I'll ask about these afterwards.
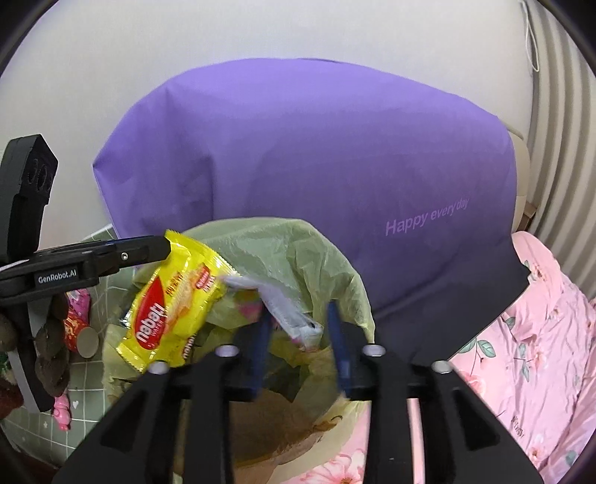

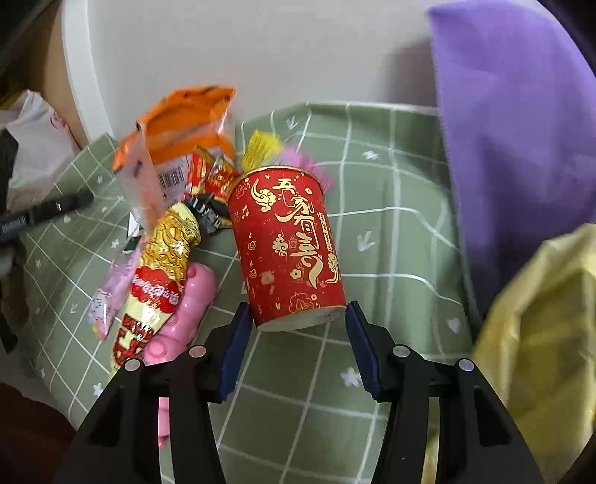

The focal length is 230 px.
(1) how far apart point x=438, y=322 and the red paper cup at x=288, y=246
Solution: Estimated: 4.5 inches.
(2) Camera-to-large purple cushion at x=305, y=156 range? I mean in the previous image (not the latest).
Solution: Roughly 10.6 inches from the viewpoint.
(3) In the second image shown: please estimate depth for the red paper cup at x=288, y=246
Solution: The red paper cup at x=288, y=246 sits about 4.2 inches away.
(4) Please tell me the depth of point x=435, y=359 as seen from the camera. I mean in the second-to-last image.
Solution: Close to 14.2 inches.
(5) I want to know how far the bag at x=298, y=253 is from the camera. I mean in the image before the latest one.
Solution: 7.6 inches from the camera.
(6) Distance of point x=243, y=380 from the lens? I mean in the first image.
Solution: That's 2.8 inches.
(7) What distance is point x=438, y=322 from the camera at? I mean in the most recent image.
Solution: Point x=438, y=322 sits about 5.1 inches away.
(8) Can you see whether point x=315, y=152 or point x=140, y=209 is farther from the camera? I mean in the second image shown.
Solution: Point x=315, y=152 is deeper.
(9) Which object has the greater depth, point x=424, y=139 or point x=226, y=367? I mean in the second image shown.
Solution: Point x=424, y=139 is further.
